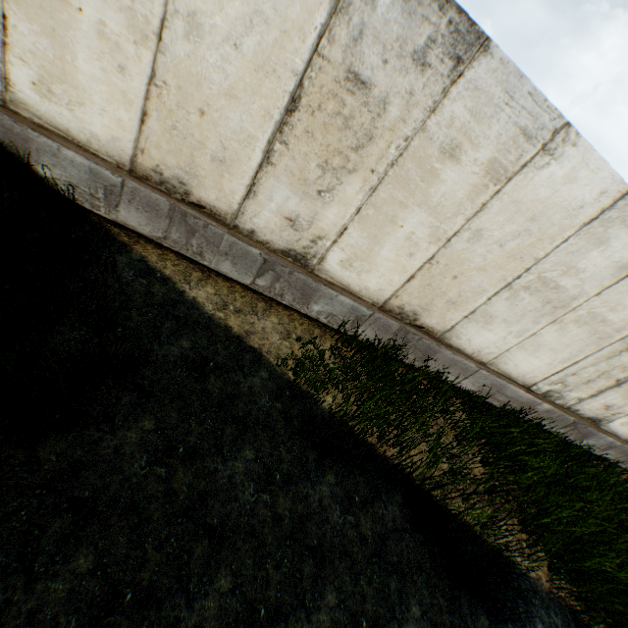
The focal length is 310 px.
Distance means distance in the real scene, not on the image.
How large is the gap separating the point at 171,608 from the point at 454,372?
16.8 ft

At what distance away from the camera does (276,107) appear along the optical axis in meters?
3.15

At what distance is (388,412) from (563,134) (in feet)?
12.4

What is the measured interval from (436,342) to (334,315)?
5.99ft

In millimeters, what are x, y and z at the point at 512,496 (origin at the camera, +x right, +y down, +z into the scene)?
(2798, 2563, 4422)

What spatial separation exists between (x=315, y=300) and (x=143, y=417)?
8.85 feet

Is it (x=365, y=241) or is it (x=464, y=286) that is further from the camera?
(x=464, y=286)

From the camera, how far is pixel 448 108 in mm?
3104

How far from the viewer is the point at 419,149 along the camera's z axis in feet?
11.0

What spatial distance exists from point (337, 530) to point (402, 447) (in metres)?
1.47

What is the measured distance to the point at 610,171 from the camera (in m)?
3.43

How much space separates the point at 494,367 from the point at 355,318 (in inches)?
112

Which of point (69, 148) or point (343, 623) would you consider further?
point (69, 148)

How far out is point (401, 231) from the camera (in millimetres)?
3982

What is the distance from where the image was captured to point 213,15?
2717 millimetres

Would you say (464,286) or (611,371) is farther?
(611,371)

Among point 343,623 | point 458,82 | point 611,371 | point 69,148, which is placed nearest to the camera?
point 343,623

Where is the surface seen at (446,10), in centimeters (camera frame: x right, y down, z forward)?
(112, -256, 265)

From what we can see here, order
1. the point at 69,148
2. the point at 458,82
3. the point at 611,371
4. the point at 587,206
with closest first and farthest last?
1. the point at 458,82
2. the point at 69,148
3. the point at 587,206
4. the point at 611,371

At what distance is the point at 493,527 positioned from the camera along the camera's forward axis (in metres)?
4.40

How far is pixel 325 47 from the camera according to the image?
2.83 m

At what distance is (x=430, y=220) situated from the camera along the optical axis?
3.88m

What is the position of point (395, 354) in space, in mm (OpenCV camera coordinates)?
(1416, 704, 5426)
